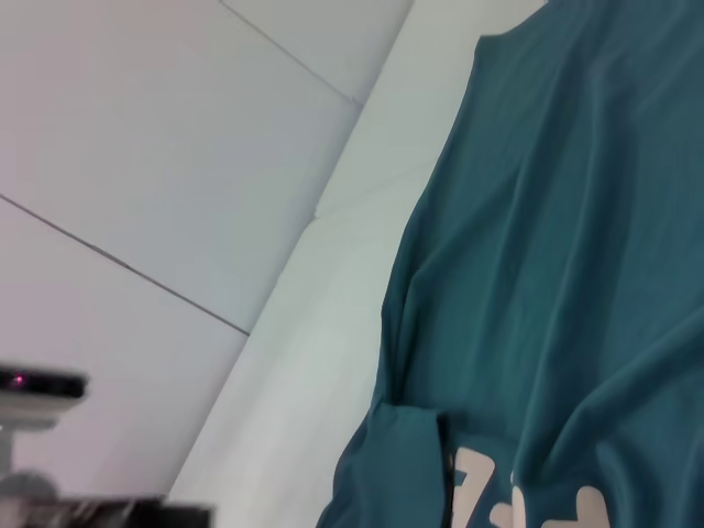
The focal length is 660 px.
Q1. Assess if point [549, 224] is at a larger distance from the camera than point [18, 348]. Return a boolean.
A1. False

Q2. ok so point [292, 124] and point [271, 494], which one is further away from the camera in this shot
A2. Seen from the camera, of point [292, 124] and point [271, 494] the further one is point [292, 124].

Q3. How far do you reckon point [257, 209] is from point [271, 494] (centimeters)?
A3. The real-world distance between point [257, 209] and point [271, 494] is approximately 49cm.

Q4. Depth to point [257, 209], please. [centimeters]
A4. Point [257, 209] appears at a camera distance of 98cm.

Q5. Point [292, 124] to point [549, 224], how far (centimeters)?
A5. The estimated distance from point [549, 224] to point [292, 124] is 65cm.

Q6. How far away from the viewer does point [94, 96] sit (centimeters)?
A6. In camera coordinates, point [94, 96] has a depth of 88cm.

Q7. Calculate the distance from point [94, 96] to point [35, 24]. [centimeters]
A7. The Euclidean distance from point [94, 96] to point [35, 24] measures 11cm.

